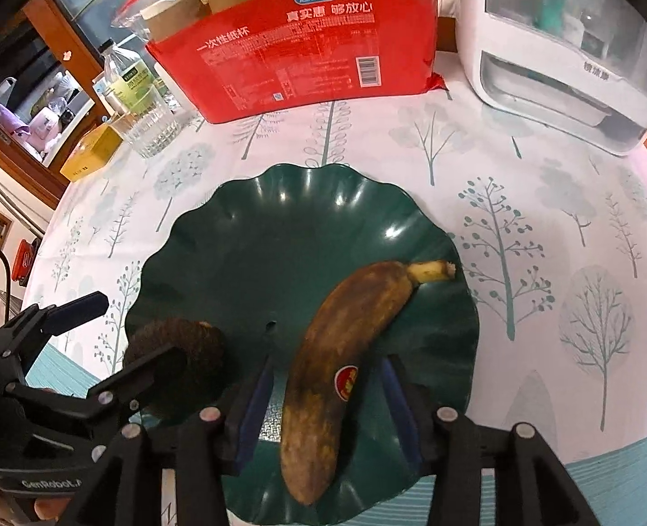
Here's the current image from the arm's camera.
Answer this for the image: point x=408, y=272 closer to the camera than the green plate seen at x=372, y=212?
yep
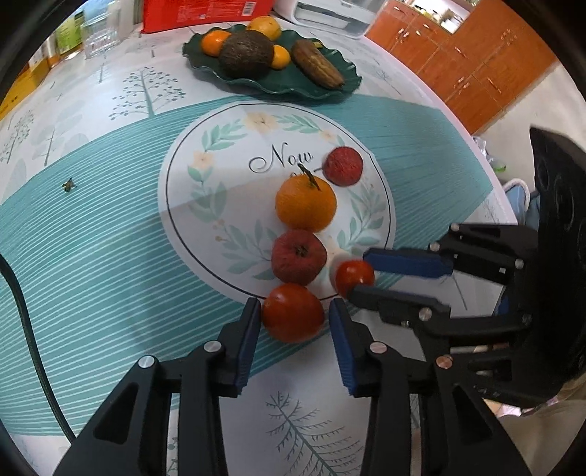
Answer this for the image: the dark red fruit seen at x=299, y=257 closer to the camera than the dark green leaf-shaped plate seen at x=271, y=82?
yep
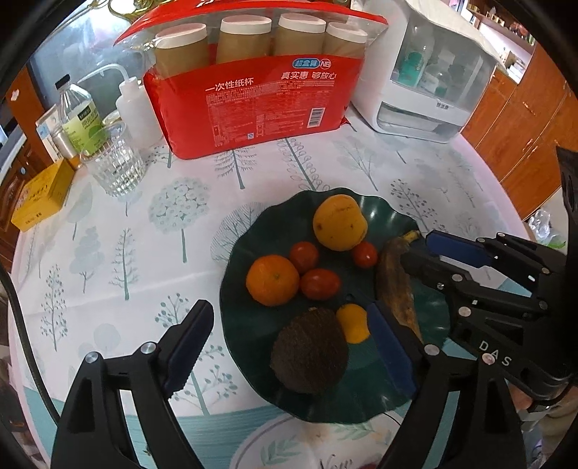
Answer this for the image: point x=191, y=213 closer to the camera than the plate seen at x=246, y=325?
nope
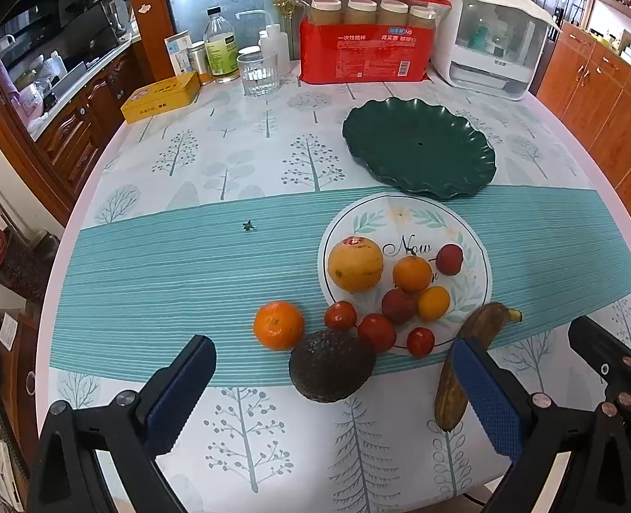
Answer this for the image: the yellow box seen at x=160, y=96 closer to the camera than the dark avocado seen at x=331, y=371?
nope
